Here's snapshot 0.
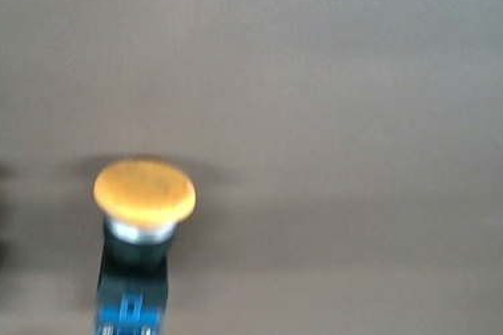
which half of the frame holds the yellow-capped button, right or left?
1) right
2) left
2

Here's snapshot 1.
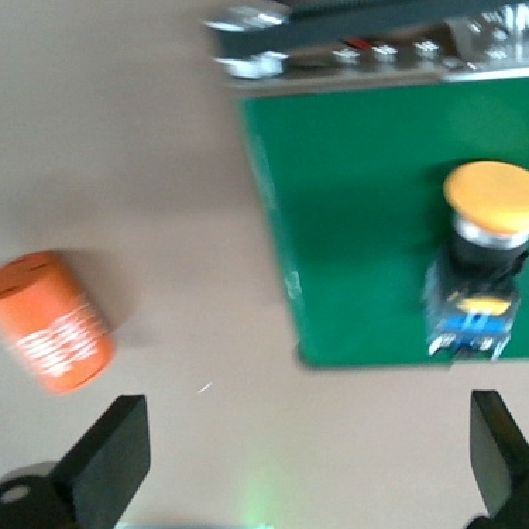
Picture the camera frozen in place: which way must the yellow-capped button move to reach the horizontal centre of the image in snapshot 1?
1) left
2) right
1

